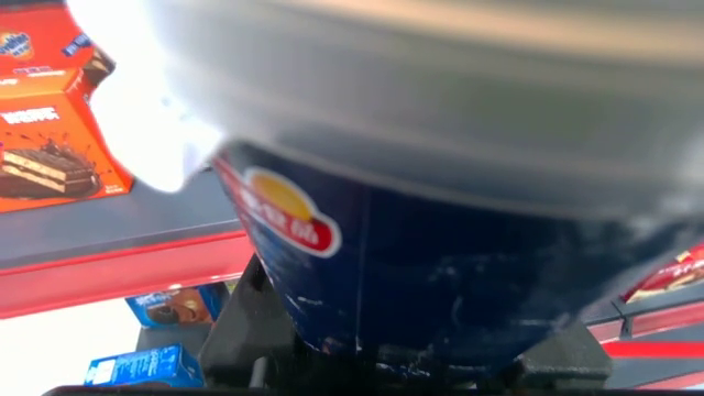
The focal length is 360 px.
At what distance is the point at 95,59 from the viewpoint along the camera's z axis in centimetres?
37.9

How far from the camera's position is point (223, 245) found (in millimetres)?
273

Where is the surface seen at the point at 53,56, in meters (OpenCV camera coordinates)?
(-0.308, -0.150, 0.369)

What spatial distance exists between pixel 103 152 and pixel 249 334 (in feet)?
0.890

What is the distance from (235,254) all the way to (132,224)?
83mm

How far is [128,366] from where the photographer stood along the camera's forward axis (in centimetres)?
49.1

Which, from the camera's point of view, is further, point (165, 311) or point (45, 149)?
point (165, 311)

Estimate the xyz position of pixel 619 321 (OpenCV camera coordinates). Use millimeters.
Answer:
(451, 201, 603)

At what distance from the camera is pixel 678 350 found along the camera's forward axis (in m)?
0.871

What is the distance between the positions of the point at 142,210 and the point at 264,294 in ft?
0.838

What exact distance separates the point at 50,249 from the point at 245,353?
0.281m

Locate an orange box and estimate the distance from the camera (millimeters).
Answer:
(50, 143), 256 millimeters

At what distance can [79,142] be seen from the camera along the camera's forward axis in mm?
260

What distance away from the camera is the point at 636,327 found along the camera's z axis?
618 mm

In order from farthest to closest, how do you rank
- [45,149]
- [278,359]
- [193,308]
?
[193,308], [45,149], [278,359]

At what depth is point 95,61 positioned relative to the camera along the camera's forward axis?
379 millimetres

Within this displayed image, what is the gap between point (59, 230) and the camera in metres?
0.273

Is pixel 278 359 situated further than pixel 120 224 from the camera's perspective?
No
